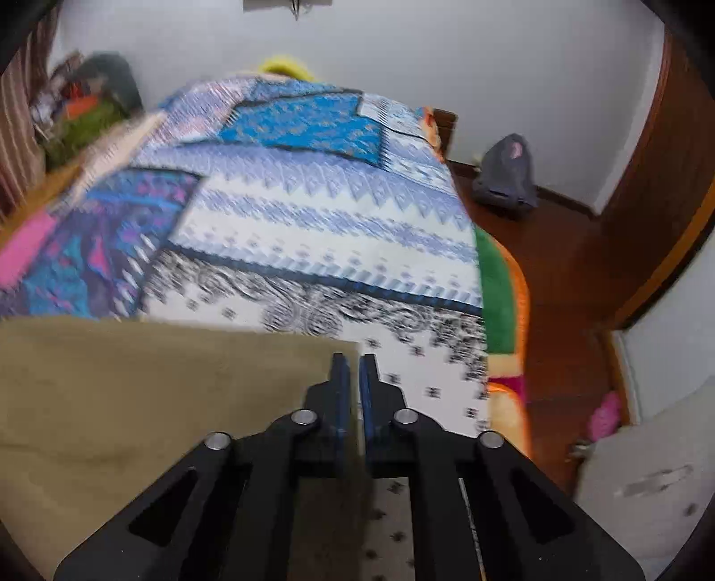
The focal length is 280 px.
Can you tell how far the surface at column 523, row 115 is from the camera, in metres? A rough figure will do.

1.01

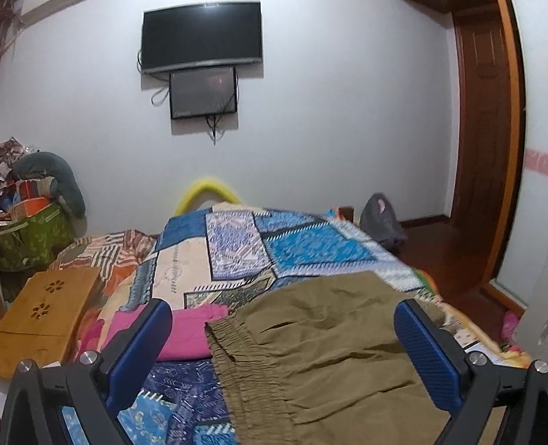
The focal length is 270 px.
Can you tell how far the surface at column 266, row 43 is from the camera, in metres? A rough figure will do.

1.42

